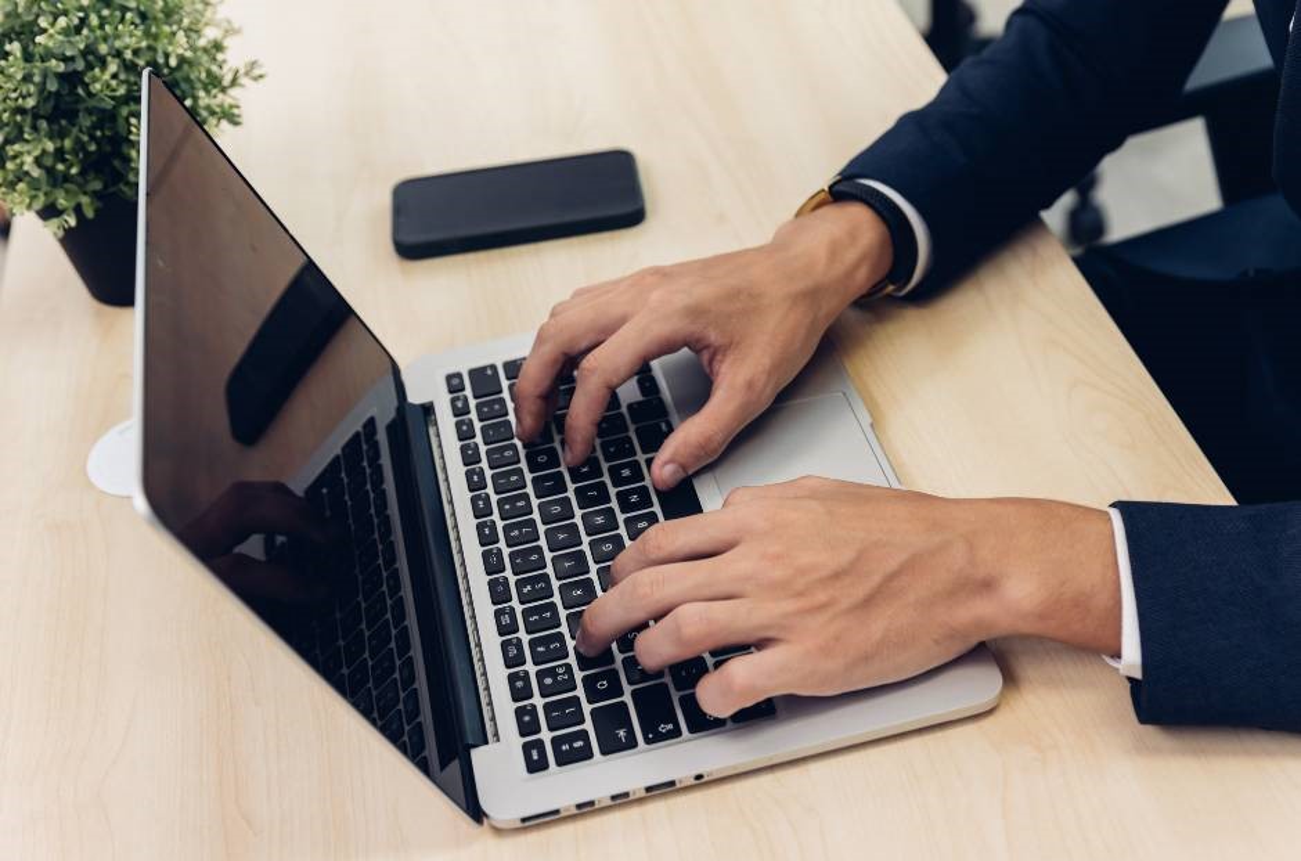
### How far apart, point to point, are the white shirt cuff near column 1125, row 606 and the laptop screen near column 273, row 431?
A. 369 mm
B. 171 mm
A

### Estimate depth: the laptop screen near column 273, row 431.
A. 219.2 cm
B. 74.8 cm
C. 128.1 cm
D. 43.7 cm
B

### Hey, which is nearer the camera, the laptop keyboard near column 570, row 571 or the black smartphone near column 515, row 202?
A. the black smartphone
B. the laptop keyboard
B

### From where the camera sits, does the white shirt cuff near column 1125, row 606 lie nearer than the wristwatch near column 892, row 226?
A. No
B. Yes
B

